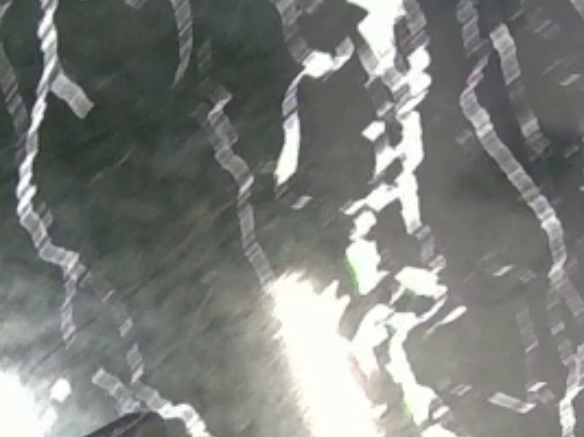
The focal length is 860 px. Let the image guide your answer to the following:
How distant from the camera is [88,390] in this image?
205mm

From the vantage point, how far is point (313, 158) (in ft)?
0.825

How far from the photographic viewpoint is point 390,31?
0.278 meters

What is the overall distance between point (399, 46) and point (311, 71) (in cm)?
3.6

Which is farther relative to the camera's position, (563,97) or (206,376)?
(563,97)

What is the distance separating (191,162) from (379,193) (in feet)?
0.194

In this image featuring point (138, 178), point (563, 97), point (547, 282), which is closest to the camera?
point (138, 178)

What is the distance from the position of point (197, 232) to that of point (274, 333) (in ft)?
0.109

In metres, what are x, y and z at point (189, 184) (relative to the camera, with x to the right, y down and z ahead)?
(-0.026, -0.008, 0.231)

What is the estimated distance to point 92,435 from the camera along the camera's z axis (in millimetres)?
128

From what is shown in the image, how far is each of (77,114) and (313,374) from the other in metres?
0.089

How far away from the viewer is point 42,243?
0.209 metres

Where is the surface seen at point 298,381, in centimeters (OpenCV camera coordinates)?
(0.2, 4.4, 23.1)

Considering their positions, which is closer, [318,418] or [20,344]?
[20,344]

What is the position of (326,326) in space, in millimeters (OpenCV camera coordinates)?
(10, 31, 240)

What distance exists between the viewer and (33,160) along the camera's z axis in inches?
8.40

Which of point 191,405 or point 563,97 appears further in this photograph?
point 563,97

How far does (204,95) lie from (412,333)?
0.295ft

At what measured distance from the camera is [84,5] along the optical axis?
9.03 inches

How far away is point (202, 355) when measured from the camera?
0.220 meters

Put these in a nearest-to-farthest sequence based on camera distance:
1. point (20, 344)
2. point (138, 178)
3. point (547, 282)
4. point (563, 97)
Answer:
point (20, 344), point (138, 178), point (547, 282), point (563, 97)

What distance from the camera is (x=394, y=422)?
0.243 meters

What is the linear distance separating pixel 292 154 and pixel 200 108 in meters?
0.029
